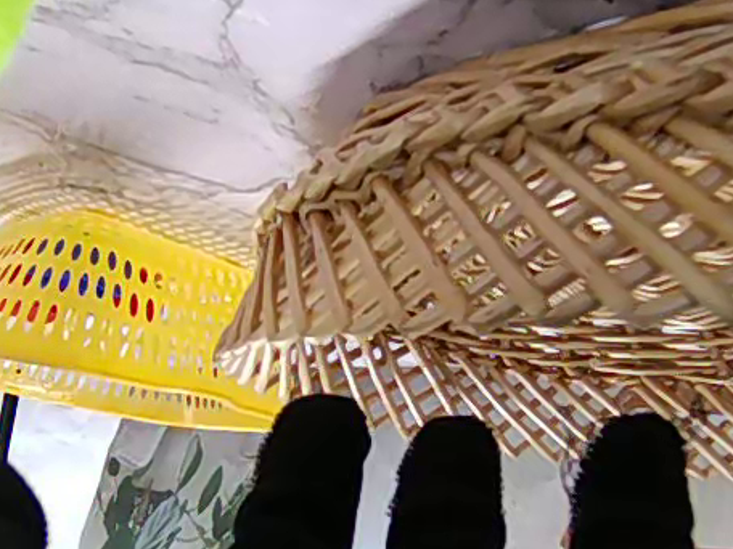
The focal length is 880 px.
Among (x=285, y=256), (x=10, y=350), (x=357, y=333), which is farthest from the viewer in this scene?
(x=10, y=350)

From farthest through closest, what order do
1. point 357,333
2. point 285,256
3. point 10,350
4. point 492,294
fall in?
point 10,350
point 285,256
point 357,333
point 492,294

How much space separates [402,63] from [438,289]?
0.259 ft

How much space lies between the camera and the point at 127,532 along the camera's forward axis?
109.3 cm

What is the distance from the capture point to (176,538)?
102.7 centimetres

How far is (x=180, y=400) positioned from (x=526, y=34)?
0.335 metres

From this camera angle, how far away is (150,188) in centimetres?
33.2

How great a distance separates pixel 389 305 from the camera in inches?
6.55

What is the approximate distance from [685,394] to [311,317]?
0.683ft

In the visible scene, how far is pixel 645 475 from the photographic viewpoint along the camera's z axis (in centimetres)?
12.7

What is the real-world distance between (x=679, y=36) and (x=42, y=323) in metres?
0.252

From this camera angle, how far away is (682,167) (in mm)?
139

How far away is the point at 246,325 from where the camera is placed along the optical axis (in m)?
0.211

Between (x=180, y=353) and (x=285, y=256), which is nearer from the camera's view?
(x=285, y=256)

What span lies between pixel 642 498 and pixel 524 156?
0.066 m

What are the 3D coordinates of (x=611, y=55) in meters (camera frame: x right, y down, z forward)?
(0.046, -0.040, 0.168)

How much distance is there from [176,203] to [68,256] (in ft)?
0.159

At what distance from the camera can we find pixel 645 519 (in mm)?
123

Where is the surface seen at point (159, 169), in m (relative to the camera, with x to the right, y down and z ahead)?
(-0.071, -0.035, 0.312)

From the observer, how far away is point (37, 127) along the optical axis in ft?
0.967

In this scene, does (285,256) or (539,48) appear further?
(285,256)

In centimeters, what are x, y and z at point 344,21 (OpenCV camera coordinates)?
(-0.5, -5.6, 20.5)

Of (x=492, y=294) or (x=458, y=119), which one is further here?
(x=458, y=119)
